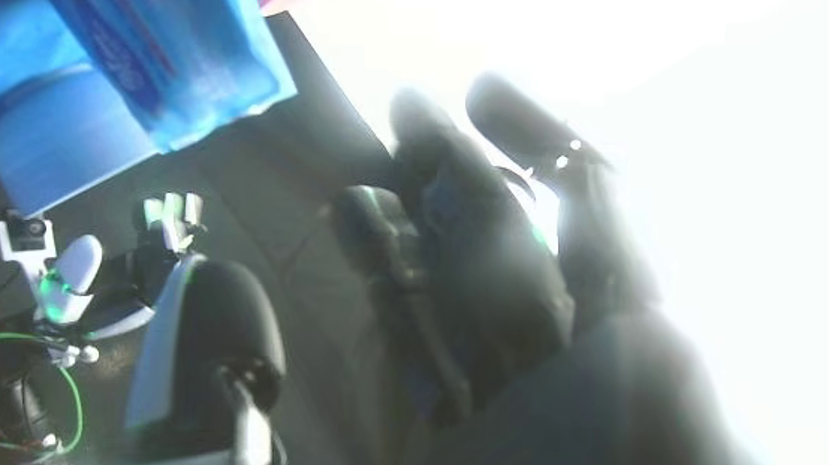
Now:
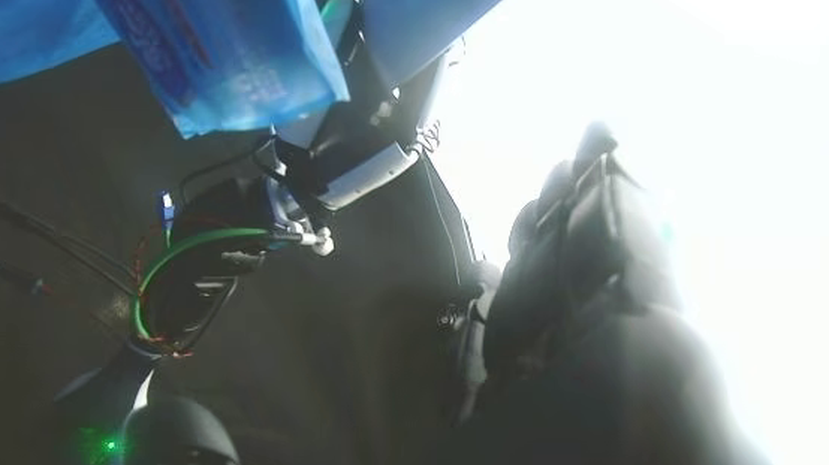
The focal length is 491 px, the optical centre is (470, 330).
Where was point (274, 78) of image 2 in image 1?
[229, 78]
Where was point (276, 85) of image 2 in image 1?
[230, 85]
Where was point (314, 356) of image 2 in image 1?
[309, 380]
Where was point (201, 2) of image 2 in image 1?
[163, 19]
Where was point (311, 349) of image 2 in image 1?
[306, 372]
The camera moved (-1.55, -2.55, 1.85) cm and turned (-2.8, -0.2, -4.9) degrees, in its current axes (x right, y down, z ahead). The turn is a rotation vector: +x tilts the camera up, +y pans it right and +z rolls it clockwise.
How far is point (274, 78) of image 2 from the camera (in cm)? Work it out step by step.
Match in image 1: (229, 78)
Lens distortion: small
Without the rotation = (229, 78) rotated by (2.8, 0.2, 4.9) degrees = (248, 27)
Shift in y = 27 - 78 = -51 px
Pixels from centre = 27 - 330 = -303 px
Depth = (focal length * move down - pixels from centre * move ahead) / shift = (491 * (-2.55) - (-303) * 1.85) / (-51) = (-1252.05 - (-560.55)) / (-51) = -691.5 / (-51) = 13.6 cm
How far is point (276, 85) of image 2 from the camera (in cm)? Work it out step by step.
Match in image 1: (230, 85)
Lens distortion: small
Without the rotation = (230, 85) rotated by (2.8, 0.2, 4.9) degrees = (249, 34)
Shift in y = 34 - 85 = -51 px
Pixels from centre = 34 - 330 = -296 px
Depth = (focal length * move down - pixels from centre * move ahead) / shift = (491 * (-2.55) - (-296) * 1.85) / (-51) = (-1252.05 - (-547.6)) / (-51) = -704.45 / (-51) = 13.8 cm
